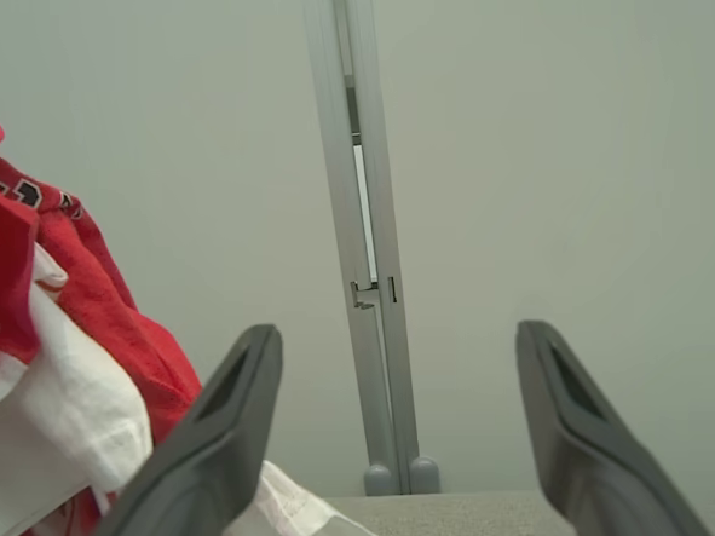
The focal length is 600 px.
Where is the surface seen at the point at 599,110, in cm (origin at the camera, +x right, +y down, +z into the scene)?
(24.2, -15.6, 58.7)

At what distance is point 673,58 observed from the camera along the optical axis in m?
0.56

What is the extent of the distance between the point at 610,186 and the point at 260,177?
38.1cm

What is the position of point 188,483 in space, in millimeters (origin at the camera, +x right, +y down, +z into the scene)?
(-22, 28, 76)

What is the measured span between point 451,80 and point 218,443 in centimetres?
59.1

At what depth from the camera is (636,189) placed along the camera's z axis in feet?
1.95

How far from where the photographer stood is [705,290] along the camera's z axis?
0.60m

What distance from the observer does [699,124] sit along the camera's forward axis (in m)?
0.56

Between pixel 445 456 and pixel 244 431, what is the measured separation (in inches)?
26.94

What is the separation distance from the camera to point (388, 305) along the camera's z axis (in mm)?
699

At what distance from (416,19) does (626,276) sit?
34.4cm

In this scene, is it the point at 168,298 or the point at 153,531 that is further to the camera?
the point at 168,298

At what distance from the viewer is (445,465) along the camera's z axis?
2.382ft

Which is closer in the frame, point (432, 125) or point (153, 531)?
point (153, 531)

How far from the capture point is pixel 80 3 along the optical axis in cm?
67.4

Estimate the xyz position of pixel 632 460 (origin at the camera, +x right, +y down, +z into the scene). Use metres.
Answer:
(0.036, 0.025, 0.075)

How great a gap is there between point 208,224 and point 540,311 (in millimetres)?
396

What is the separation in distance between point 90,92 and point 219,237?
0.22 m

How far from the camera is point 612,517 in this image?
0.07 meters

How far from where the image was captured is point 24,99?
704 mm
